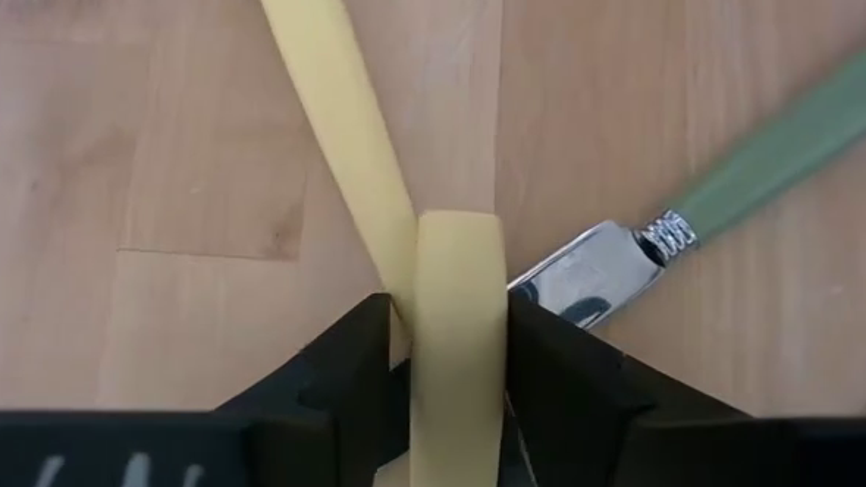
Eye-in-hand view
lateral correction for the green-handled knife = Right: 7.1 cm
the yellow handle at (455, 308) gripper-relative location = Right: 0.0 cm, up: 1.0 cm and back: 1.2 cm
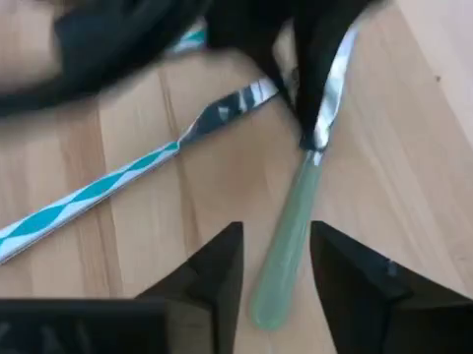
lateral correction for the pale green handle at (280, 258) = Right: 0.8 cm
